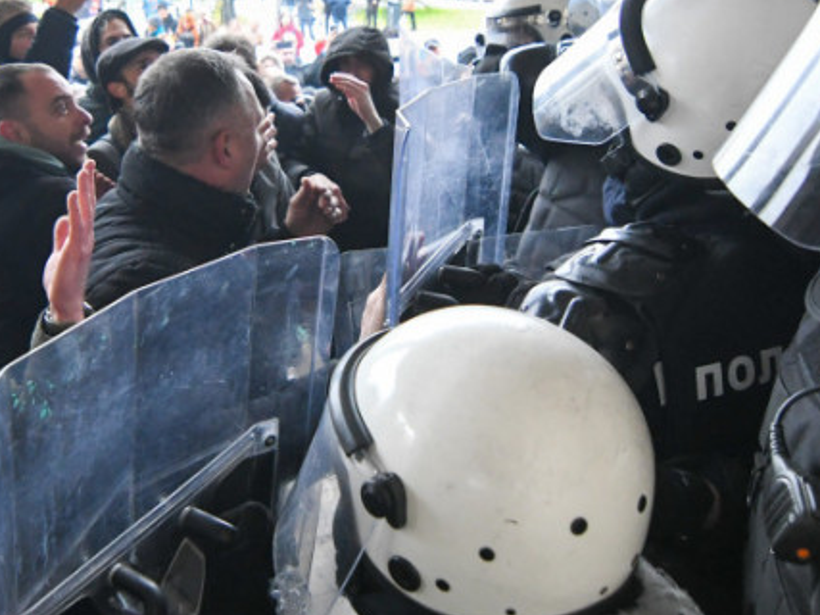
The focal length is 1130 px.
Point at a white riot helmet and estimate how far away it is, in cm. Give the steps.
Pixel: (477, 471)
Edge pixels: (304, 467), (653, 475)
Size in pixels = √((653 - 304)² + (475 - 467)²) = 349 px
True size ≈ 30.1 cm
Depth = focal length × true size / size in pixels = 1130 × 30.1 / 349 = 97.5 cm
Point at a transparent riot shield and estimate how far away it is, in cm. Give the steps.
Pixel: (450, 179)
Edge pixels: (392, 323), (486, 75)
Size in pixels = √((486 - 392)² + (323 - 75)²) = 265 px
True size ≈ 38.6 cm
Depth = focal length × true size / size in pixels = 1130 × 38.6 / 265 = 164.6 cm
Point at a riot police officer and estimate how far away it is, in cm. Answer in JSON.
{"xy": [682, 248], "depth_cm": 128.8}
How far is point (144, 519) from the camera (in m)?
0.966
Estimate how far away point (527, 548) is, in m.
0.950
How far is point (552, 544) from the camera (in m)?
0.948
